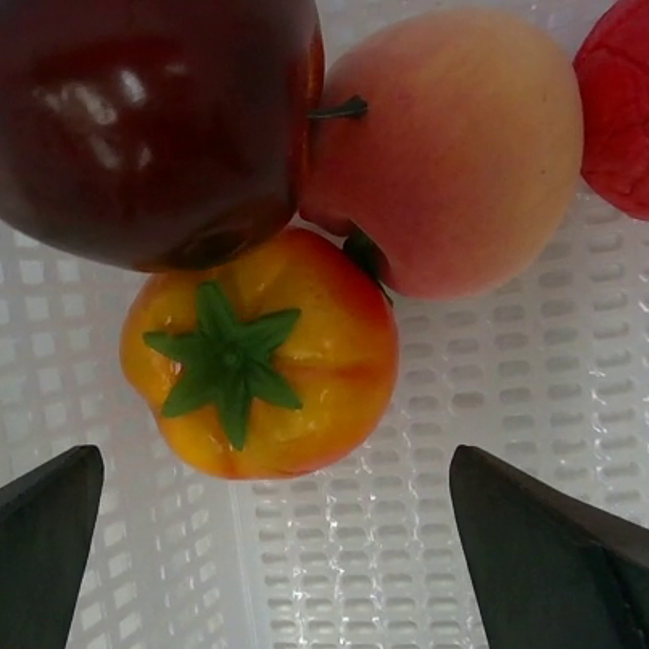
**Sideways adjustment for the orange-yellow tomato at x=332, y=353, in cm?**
1.5 cm right.

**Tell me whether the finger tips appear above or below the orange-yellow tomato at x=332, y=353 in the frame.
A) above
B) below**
B

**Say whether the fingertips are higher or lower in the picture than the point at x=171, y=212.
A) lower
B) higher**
A

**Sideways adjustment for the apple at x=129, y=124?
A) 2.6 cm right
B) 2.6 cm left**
B

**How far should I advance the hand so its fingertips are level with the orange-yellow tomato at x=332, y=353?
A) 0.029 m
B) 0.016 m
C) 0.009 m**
A

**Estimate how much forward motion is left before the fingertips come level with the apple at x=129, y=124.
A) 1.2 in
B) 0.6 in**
A

